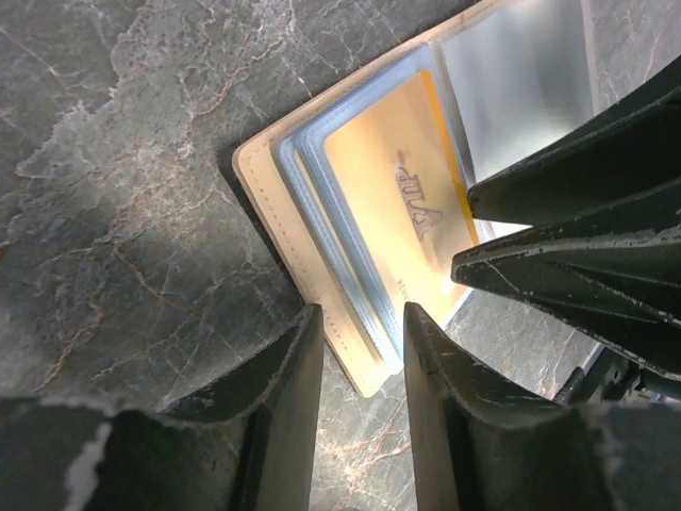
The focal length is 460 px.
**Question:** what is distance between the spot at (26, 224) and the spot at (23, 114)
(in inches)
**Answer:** 0.9 in

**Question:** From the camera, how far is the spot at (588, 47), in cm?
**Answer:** 22.9 cm

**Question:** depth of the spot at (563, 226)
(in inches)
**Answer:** 5.0 in

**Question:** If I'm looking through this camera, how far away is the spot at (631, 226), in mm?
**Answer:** 110 mm

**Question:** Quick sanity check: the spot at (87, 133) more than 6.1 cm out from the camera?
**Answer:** Yes

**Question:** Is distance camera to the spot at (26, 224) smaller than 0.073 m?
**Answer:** No

